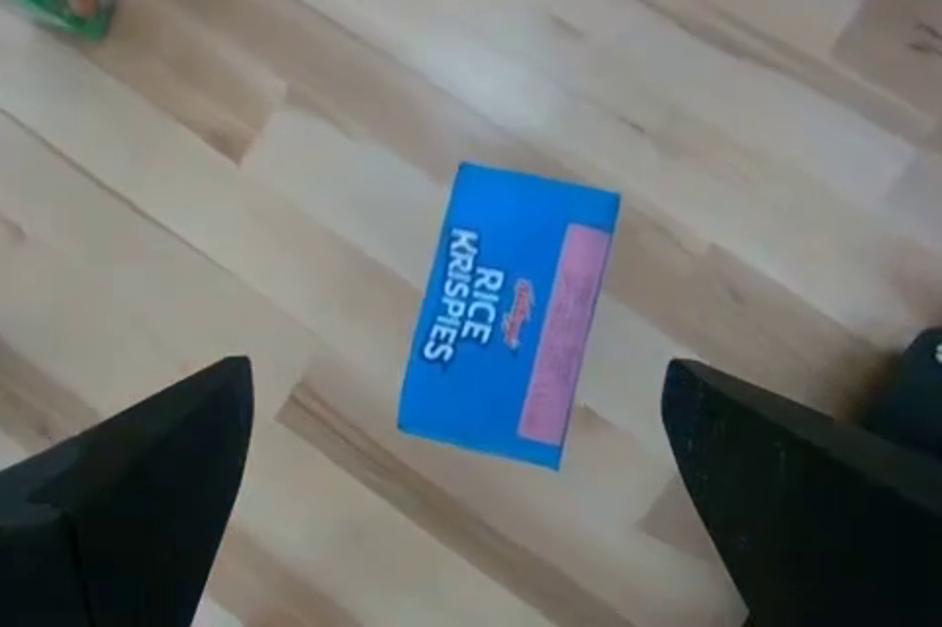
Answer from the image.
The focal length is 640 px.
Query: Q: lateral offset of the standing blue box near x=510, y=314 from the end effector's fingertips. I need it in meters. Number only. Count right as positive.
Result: +0.015
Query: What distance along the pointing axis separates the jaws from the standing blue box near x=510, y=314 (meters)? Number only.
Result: 0.046
